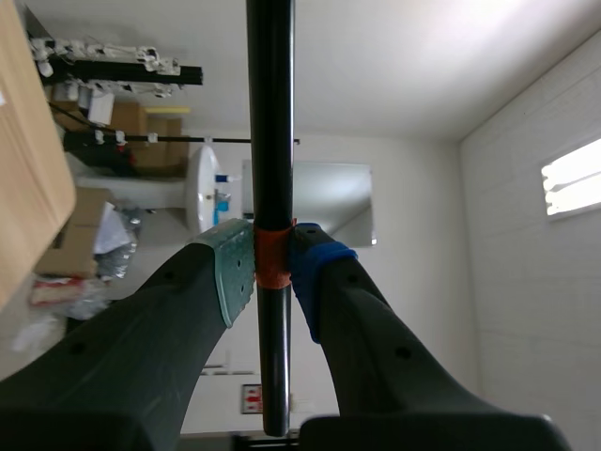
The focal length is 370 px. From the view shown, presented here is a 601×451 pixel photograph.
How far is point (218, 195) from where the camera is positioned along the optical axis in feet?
8.066

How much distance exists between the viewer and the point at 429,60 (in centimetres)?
186.9

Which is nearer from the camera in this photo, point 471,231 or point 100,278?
point 100,278

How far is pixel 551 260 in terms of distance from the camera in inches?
75.27

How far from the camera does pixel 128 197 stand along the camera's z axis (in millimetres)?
2203

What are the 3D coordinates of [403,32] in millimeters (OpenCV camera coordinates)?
(442, -872, 1665)

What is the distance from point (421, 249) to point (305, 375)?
4.045 feet

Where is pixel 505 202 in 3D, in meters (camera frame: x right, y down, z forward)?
(1.256, -0.132, 2.302)

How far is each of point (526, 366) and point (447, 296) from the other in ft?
2.410

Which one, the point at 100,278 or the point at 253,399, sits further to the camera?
the point at 253,399

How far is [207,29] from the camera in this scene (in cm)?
163.1

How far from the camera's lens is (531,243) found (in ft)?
6.756

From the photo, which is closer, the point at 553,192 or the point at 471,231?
the point at 553,192

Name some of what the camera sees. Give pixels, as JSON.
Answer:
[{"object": "rod", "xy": [270, 113]}]

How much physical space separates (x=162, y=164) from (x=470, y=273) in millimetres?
2331

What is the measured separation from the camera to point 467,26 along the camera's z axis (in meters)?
1.627

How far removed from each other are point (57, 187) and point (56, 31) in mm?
1549

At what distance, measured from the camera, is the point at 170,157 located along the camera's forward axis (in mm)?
2366
